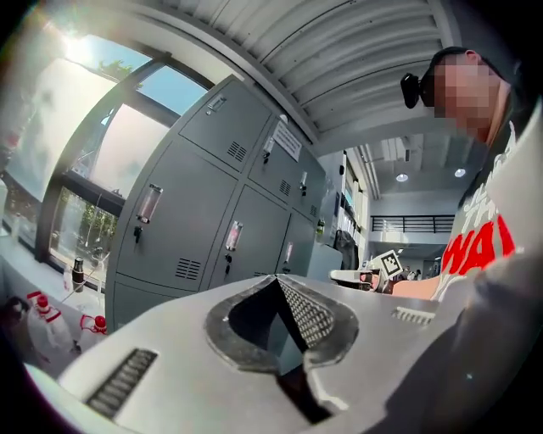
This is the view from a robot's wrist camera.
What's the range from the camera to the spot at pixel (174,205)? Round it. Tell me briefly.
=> Measured from the camera, the spot at pixel (174,205) is 13in away.
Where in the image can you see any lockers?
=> (196,229)
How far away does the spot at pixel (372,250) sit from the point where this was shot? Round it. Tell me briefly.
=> The depth of the spot at pixel (372,250) is 213in.
